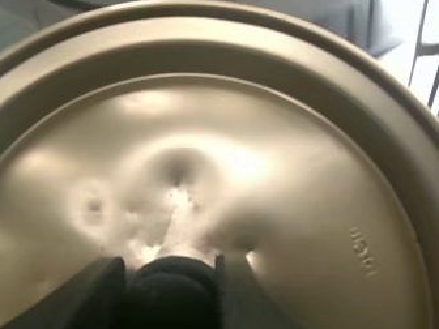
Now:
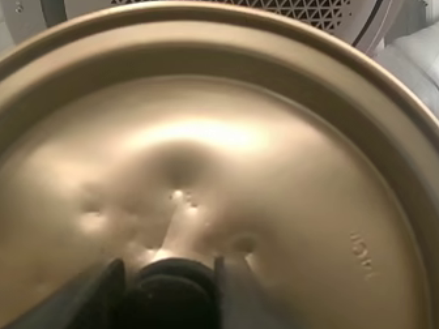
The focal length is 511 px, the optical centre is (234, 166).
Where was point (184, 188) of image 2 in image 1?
moved
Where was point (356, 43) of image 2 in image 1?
out of view
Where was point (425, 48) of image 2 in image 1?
out of view
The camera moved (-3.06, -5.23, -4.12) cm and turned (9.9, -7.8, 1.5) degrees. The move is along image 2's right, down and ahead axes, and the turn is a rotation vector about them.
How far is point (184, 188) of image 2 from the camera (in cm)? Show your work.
In image 1: it moved, so can't triangulate
Estimated depth ≈ 15.0 cm
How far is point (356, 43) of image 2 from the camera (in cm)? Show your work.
In image 1: out of view, so can't triangulate
Estimated depth ≈ 133.1 cm
